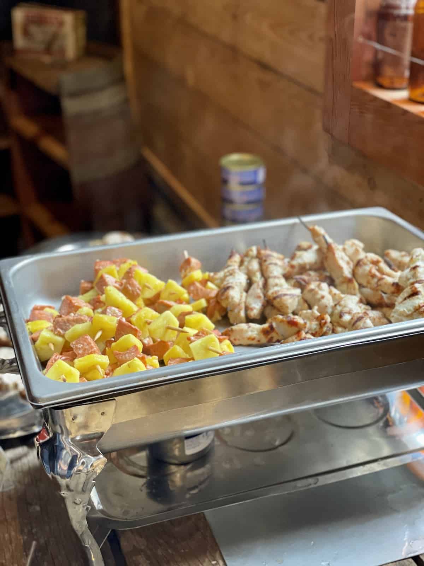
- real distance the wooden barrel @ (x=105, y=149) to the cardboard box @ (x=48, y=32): 0.42m
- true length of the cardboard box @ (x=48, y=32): 0.24m
